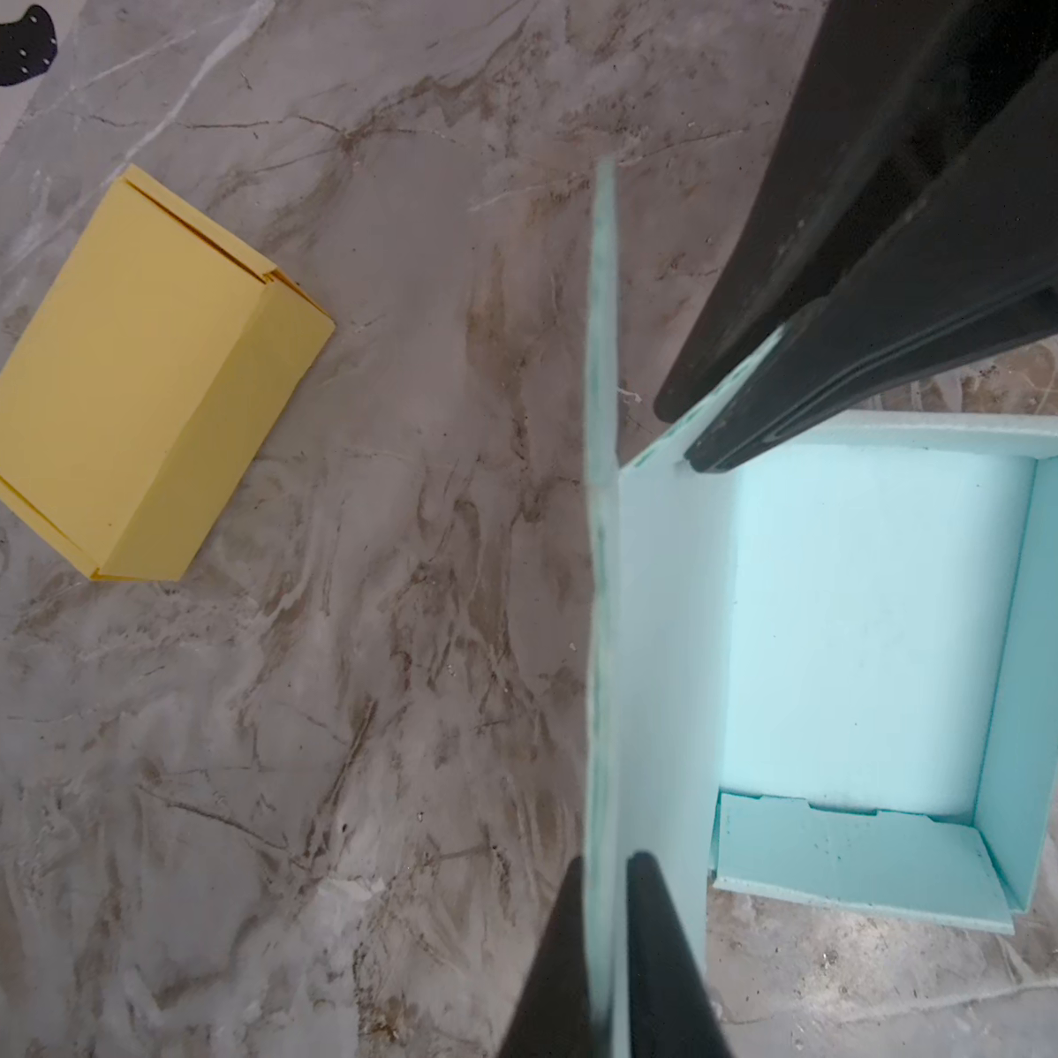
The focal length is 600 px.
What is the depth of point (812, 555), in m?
0.233
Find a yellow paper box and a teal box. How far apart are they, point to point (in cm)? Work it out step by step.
Yellow paper box: pixel (172, 342), depth: about 26.6 cm
Teal box: pixel (843, 600), depth: about 23.3 cm
Gap across the image: about 30.6 cm
Depth gap = 26.6 - 23.3 = 3.3 cm
Total distance = sqrt(gap across the image^2 + depth gap^2) = sqrt(30.6^2 + 3.3^2) = 30.8 cm
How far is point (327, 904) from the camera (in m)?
0.282
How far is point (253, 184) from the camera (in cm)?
31.6
